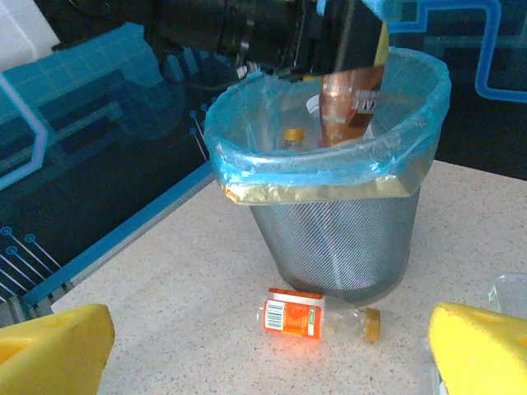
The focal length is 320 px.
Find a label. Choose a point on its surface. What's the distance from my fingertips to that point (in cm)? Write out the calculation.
Where the fingertips would meet: at (269, 320), depth ≈ 9.3 cm
Label: at (284, 317), depth ≈ 41.6 cm
Forward = object depth - fingertip depth = 41.6 - 9.3 = 32.3 cm
Right of the fingertips ≈ 2.4 cm
Down from the fingertips ≈ 11.6 cm
Distance = √(forward² + right² + down²) = √(32.3² + 2.4² + 11.6²) = 34.4 cm
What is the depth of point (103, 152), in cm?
68.8
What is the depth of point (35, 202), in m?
0.63
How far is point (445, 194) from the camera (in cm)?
57.9
